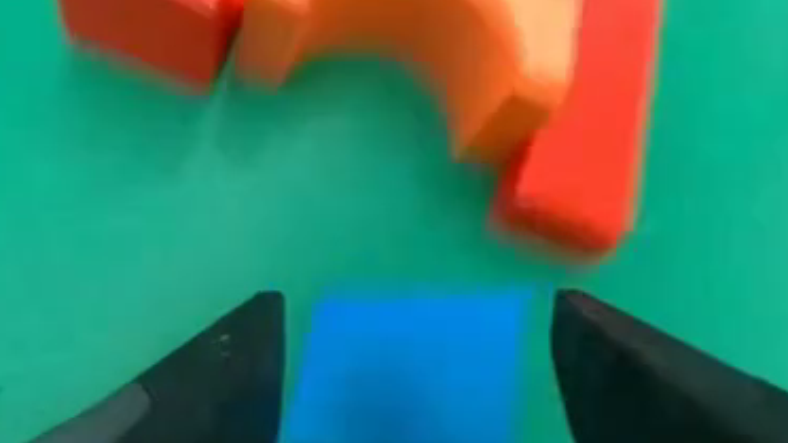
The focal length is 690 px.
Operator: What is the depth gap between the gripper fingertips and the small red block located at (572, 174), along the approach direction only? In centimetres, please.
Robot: 3.0 cm forward.
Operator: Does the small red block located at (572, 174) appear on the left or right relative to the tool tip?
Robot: Right, as far as I can tell.
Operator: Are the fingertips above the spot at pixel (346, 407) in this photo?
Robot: Yes.
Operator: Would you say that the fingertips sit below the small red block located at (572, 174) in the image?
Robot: Yes.
